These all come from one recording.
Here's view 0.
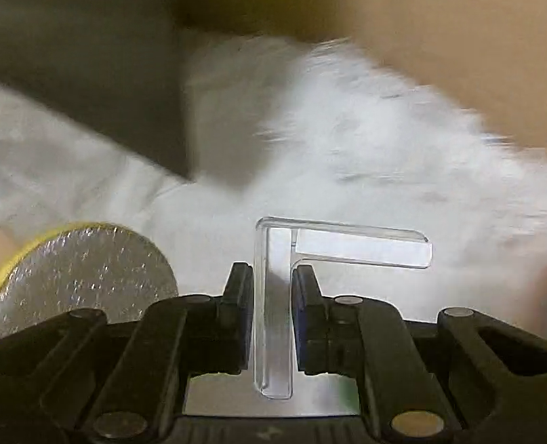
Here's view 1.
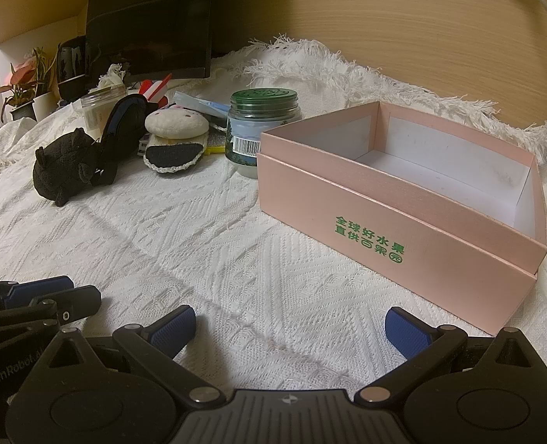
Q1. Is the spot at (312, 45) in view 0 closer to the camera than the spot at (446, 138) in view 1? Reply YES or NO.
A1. NO

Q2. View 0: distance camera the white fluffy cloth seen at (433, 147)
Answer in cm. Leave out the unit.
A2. 34.4

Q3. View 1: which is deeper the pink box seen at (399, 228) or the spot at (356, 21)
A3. spot at (356, 21)

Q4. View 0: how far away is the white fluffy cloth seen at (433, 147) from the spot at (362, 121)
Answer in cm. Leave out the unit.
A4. 5.4

